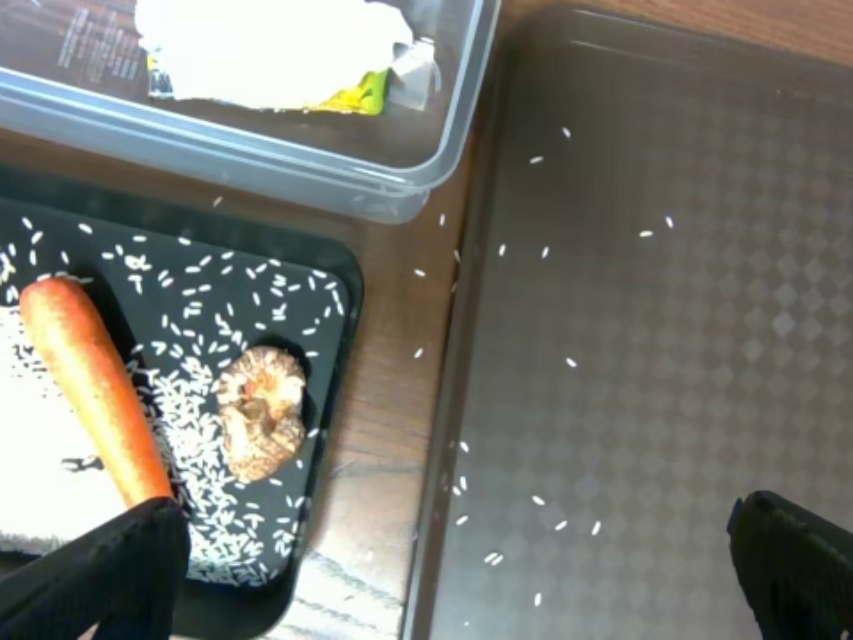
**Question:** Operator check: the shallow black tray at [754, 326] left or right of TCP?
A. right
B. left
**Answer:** A

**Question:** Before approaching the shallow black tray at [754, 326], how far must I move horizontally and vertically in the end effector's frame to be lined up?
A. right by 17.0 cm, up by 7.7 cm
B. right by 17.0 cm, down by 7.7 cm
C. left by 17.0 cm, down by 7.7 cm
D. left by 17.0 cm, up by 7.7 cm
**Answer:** B

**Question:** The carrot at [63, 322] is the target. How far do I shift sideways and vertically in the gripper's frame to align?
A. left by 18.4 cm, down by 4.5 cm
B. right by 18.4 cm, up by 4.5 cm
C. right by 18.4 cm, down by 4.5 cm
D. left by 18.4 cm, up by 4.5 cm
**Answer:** A

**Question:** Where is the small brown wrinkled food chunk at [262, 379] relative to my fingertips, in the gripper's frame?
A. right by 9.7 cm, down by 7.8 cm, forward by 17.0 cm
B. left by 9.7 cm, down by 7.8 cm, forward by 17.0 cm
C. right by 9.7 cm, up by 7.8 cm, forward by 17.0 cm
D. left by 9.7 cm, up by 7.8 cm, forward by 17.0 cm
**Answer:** B

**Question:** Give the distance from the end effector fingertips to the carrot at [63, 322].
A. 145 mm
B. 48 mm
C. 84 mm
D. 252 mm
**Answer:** D

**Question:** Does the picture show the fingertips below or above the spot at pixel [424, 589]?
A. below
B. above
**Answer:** B

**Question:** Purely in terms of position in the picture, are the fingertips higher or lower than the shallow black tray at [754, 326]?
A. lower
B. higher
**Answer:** A

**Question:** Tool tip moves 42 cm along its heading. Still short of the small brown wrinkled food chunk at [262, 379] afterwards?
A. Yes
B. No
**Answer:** B

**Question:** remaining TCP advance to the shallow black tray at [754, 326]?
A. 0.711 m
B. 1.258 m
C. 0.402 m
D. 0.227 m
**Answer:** D

